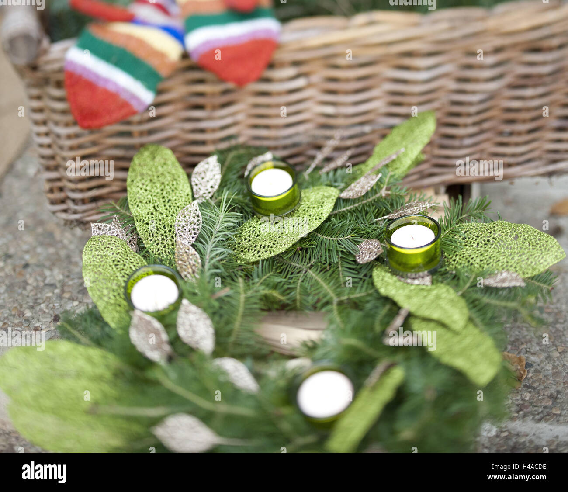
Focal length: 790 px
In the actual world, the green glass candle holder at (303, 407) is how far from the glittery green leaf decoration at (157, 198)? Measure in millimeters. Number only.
247
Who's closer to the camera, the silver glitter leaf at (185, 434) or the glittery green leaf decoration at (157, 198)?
silver glitter leaf
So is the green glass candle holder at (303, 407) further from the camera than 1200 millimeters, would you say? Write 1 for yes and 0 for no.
0
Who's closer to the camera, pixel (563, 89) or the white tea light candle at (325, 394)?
white tea light candle at (325, 394)
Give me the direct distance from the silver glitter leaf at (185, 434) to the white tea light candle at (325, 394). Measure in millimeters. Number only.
101
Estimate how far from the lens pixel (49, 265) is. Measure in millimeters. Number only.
808
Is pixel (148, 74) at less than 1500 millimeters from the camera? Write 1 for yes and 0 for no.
1
